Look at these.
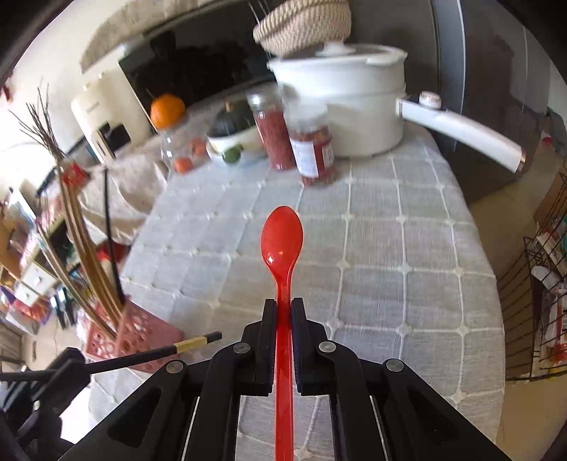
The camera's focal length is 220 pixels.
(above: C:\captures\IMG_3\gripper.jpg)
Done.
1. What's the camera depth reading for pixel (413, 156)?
About 303 millimeters.
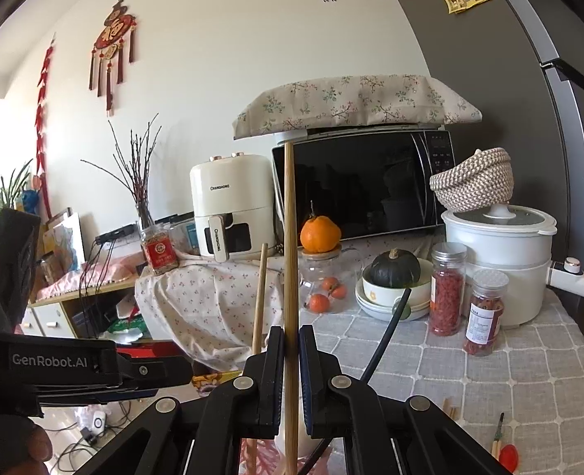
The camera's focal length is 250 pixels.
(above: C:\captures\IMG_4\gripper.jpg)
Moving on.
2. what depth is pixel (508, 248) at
About 267 millimeters.
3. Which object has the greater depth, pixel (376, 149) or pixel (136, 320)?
Pixel (136, 320).
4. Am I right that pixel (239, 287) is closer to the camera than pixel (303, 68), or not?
Yep.
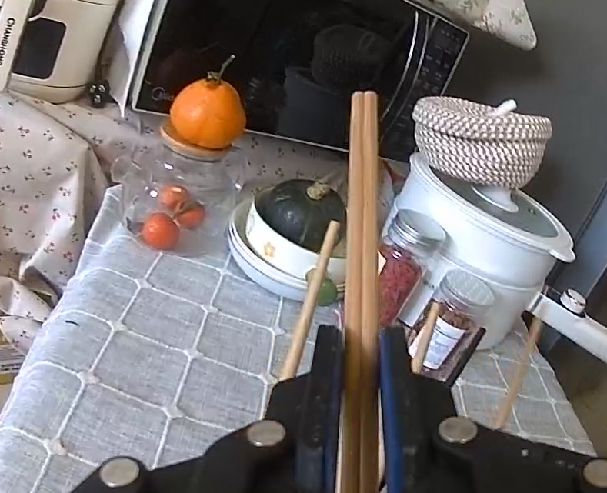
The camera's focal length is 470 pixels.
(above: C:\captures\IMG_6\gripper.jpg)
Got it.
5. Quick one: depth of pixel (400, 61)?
About 633 millimeters.
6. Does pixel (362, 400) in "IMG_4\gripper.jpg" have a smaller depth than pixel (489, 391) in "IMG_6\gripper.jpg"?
Yep.
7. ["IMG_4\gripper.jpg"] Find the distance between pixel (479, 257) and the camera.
About 306 millimeters.
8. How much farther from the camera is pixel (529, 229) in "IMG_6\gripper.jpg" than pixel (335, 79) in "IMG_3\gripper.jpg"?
293 millimeters.
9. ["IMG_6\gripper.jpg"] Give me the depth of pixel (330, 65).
About 601 millimeters.
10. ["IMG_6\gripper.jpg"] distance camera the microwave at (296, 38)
About 557 millimeters.
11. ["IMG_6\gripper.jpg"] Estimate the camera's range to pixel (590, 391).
About 1139 millimeters.
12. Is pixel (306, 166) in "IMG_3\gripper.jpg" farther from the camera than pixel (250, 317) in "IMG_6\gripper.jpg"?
Nope.
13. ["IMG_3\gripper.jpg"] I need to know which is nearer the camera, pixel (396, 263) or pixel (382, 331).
Pixel (382, 331).
